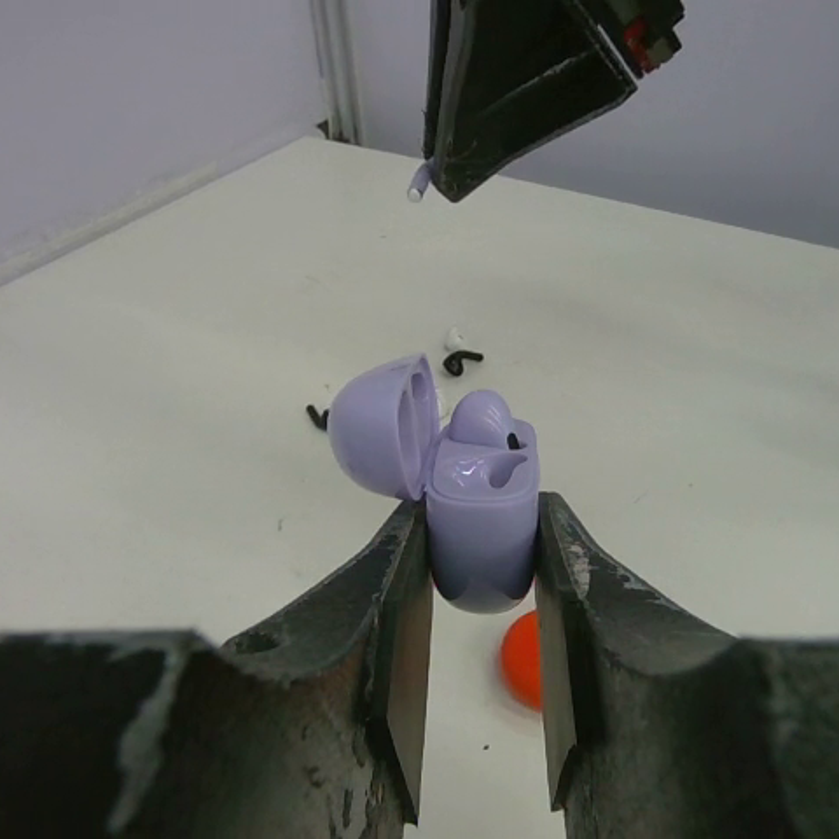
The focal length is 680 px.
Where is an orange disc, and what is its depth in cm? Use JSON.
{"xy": [521, 665], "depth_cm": 30.8}
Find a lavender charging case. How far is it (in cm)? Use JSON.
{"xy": [478, 481], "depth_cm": 12.1}
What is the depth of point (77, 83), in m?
0.594
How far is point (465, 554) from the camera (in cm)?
11.4
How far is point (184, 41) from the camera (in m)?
0.672
